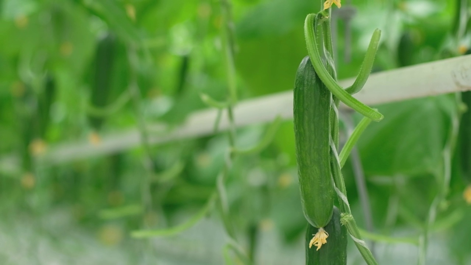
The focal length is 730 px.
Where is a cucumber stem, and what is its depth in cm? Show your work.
Position in the image: (329, 78)
Edge pixels: (304, 21), (376, 121)
Size in pixels = √((376 − 304)² + (121 − 21)²) = 123 px
Real size ≈ 11.2 cm
Depth = focal length × real size ÷ size in pixels = 730 × 11.2 ÷ 123 = 66.5 cm
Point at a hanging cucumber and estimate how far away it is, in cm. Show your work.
Position in the image: (313, 145)
Edge pixels: (307, 56), (319, 227)
Size in pixels = √((319 − 307)² + (227 − 56)²) = 171 px
Real size ≈ 15.8 cm
Depth = focal length × real size ÷ size in pixels = 730 × 15.8 ÷ 171 = 67.5 cm
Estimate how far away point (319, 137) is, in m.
0.663
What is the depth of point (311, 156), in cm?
66.7
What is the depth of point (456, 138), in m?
0.959
